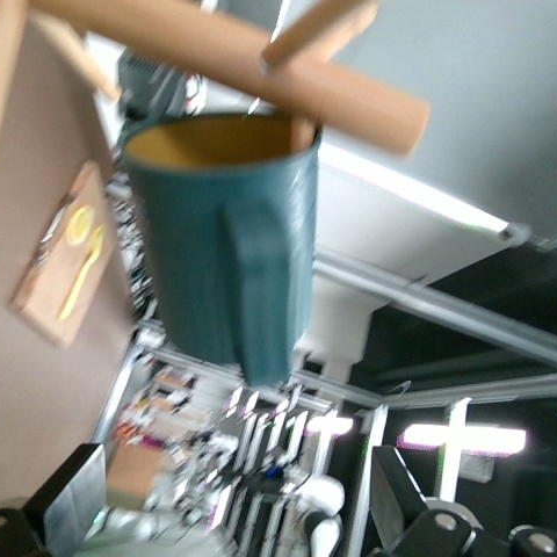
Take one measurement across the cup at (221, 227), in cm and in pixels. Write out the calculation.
Physical size ≈ 11.3 cm
Edge pixels: (221, 113), (221, 363)
Size in pixels = 363 - 113 = 250 px
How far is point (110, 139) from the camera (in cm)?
74.9
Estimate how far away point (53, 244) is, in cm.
62.2
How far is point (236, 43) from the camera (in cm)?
16.4
